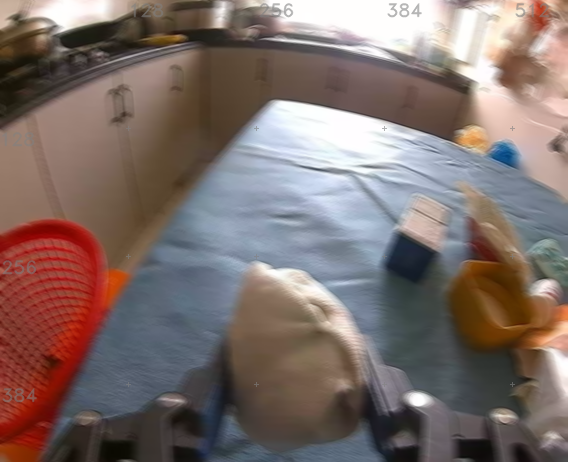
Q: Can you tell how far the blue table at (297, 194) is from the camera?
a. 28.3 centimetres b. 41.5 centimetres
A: a
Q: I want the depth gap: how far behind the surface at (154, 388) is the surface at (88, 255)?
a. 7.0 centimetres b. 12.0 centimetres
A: a
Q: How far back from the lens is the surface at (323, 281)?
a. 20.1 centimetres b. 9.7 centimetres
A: a
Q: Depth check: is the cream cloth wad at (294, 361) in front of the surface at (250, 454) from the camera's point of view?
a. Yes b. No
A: a
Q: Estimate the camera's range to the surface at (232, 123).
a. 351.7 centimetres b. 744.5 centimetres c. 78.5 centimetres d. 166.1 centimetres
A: d
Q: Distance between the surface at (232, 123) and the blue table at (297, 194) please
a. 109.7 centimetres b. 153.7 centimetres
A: b
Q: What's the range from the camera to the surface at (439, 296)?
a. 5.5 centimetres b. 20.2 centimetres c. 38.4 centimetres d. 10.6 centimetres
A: b
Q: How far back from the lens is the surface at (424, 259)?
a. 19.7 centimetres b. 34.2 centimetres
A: a
